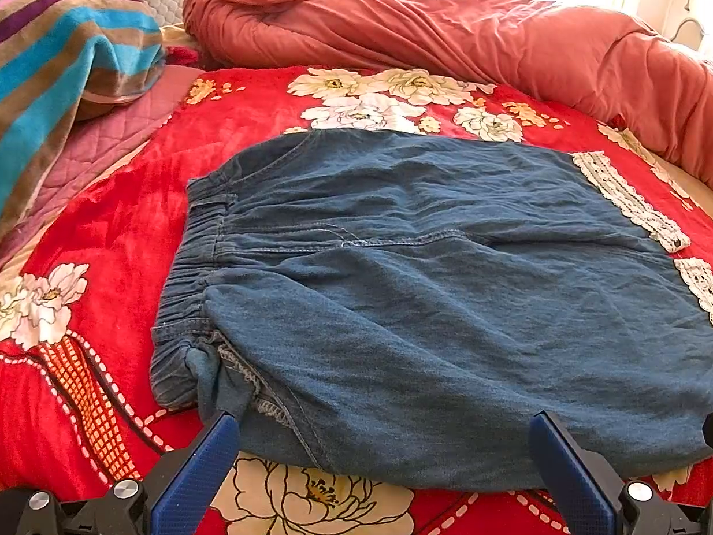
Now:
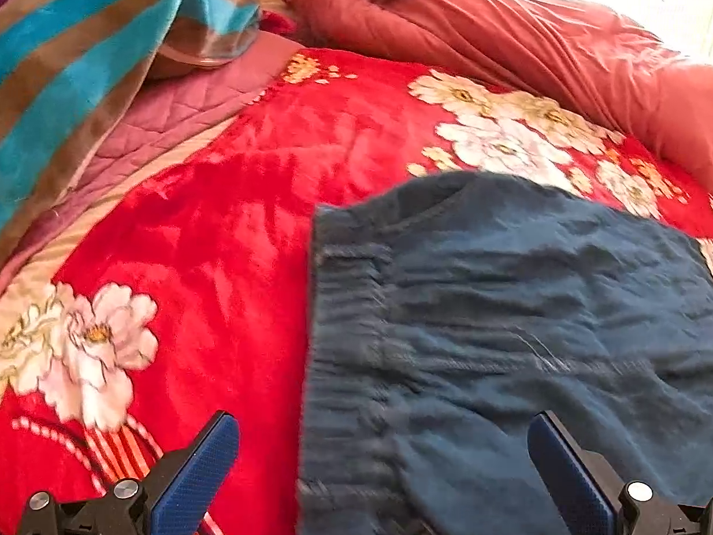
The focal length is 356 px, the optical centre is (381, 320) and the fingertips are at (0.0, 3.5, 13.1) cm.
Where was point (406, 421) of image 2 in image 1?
[220, 279]
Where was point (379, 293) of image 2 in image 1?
[222, 220]
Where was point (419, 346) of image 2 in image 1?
[241, 243]
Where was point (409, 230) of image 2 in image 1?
[251, 181]
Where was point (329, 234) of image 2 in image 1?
[193, 194]
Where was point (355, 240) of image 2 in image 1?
[211, 194]
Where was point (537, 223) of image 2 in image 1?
[363, 157]
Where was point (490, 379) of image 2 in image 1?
[296, 257]
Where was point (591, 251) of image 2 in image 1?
[411, 166]
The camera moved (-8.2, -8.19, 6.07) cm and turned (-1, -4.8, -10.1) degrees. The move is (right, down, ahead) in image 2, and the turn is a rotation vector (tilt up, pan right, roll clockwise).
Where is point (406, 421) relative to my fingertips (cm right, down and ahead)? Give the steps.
In image 1: (220, 279)
Lens distortion: small
With the camera's turn undone = (220, 279) rotated by (1, 4.8, 10.1) degrees = (264, 250)
Parallax in y = 250 - 421 = -171 px
Pixels from centre = 250 - 320 = -70 px
Depth = (focal length * move down - pixels from centre * move ahead) / parallax = (356 * (-8.19) - (-70) * 6.07) / (-171) = (-2915.64 - (-424.9)) / (-171) = -2490.74 / (-171) = 14.6 cm
Right of the camera: about 1.1 cm
Down from the camera: about 4.3 cm
From the fingertips = (right, down, depth) - fingertips = (1.1, 4.3, 14.6) - (0.0, 3.5, 13.1) = (1.1, 0.8, 1.5) cm
Would the fingertips close on that exact spot? maybe
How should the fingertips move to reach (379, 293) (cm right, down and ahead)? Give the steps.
In image 1: (222, 220)
Lens distortion: too large to triangulate
Estimated depth: about 18.5 cm
Right of the camera = (x - centre x) * depth / focal length = (379 - 381) * 18.5 / 356 = -0.1 cm
Down from the camera = (y - centre y) * depth / focal length = (293 - 320) * 18.5 / 356 = -1.4 cm
From the fingertips = (right, down, depth) - fingertips = (-0.1, -1.4, 18.5) - (0.0, 3.5, 13.1) = (-0.1, -4.9, 5.4) cm
Would the fingertips close on that exact spot? no
